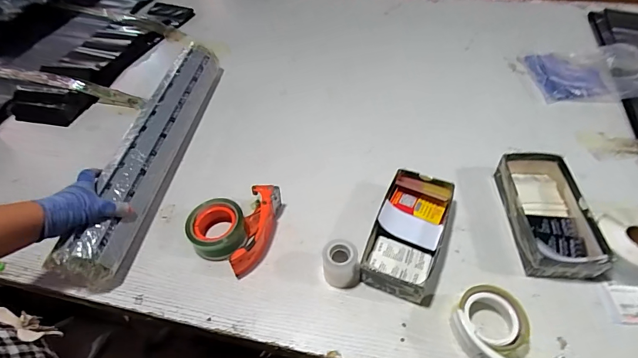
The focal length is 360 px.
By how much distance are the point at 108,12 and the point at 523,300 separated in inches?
57.37

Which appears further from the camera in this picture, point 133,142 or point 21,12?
point 21,12

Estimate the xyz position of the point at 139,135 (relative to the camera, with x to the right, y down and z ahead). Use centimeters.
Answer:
(-34.2, -8.3, 68.3)

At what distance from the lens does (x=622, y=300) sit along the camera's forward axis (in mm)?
523

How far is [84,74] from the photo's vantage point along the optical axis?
0.93m

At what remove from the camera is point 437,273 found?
571mm

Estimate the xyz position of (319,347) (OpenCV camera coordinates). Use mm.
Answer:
(1, 239, 510)

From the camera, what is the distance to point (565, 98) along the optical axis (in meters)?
0.82

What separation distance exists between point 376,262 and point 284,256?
15.4cm

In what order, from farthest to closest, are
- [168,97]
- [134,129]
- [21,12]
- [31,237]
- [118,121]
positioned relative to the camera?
[21,12] → [118,121] → [168,97] → [134,129] → [31,237]

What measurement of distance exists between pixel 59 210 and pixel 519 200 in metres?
0.71

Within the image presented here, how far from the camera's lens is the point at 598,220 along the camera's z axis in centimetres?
56.8

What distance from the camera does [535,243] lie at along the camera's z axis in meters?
0.54

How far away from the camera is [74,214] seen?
0.53m

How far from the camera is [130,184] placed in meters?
0.61

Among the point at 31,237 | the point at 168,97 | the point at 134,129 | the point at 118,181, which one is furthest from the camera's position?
the point at 168,97

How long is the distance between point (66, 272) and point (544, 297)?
2.358 ft

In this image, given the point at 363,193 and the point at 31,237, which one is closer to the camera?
the point at 31,237

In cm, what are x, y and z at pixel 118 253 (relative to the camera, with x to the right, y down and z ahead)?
(-31.4, 11.7, 56.4)

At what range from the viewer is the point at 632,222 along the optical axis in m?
0.56

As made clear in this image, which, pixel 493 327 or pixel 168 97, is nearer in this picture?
pixel 493 327

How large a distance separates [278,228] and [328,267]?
0.15 meters

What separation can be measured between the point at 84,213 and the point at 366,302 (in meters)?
0.45
